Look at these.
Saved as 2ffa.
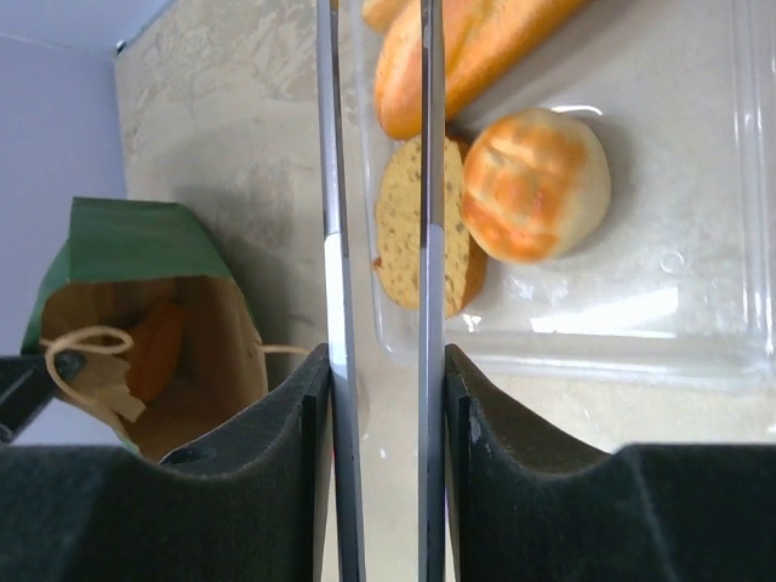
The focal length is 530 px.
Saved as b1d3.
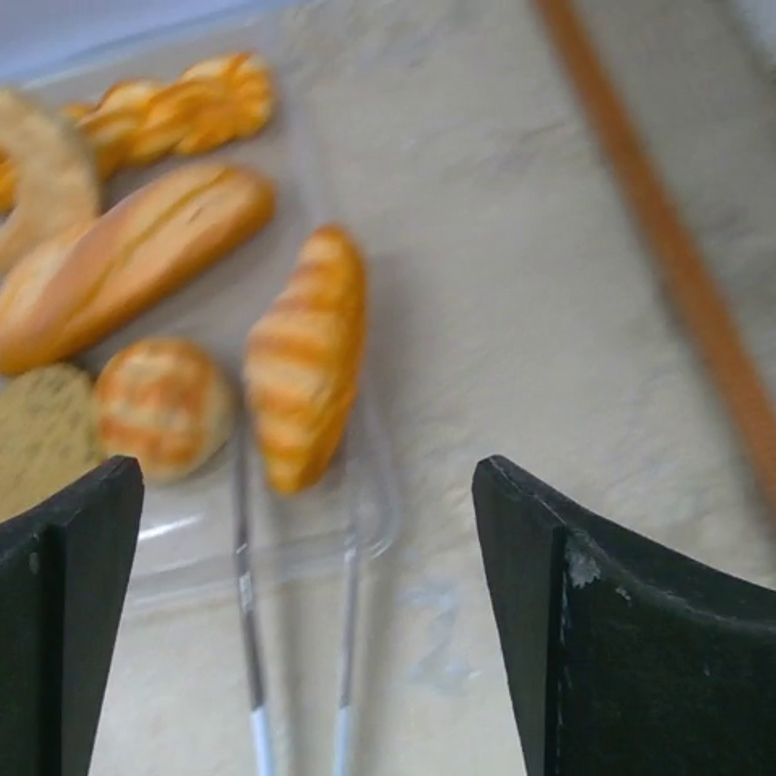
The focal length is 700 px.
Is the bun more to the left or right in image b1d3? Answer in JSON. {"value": "left"}
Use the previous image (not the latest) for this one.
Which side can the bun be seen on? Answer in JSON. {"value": "right"}
